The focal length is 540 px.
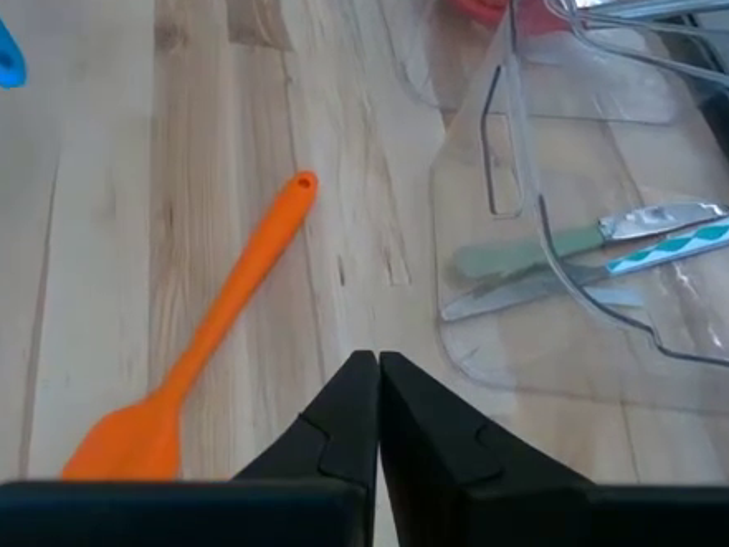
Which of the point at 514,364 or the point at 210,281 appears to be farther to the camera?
the point at 514,364

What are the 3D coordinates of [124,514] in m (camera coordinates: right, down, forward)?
(-0.015, 0.015, 0.033)

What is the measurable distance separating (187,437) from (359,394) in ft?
0.530

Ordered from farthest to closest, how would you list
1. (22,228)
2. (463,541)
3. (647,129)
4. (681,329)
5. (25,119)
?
1. (647,129)
2. (681,329)
3. (25,119)
4. (22,228)
5. (463,541)

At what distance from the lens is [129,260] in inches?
9.52

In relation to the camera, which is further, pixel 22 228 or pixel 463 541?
pixel 22 228

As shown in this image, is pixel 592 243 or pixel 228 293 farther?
pixel 592 243

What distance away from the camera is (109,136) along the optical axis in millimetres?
268

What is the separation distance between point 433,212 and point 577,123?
0.482 ft

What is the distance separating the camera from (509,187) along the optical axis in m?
0.223

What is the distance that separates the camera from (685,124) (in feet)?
1.364

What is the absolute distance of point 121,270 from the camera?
9.40 inches

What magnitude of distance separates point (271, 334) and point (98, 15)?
8.53 inches

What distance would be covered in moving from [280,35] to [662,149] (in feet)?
0.908

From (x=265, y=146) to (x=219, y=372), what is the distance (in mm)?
131

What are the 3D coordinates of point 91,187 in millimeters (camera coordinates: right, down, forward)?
(-133, -42, 252)

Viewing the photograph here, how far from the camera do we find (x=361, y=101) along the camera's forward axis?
0.330 metres

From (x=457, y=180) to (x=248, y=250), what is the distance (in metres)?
0.136

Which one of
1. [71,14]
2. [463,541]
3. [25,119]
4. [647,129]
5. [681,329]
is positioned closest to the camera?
[463,541]

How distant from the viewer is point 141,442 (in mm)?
206

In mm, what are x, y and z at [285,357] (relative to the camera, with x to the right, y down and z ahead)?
(-37, 39, 244)

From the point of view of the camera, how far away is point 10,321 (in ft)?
0.703

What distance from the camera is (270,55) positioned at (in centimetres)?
32.6
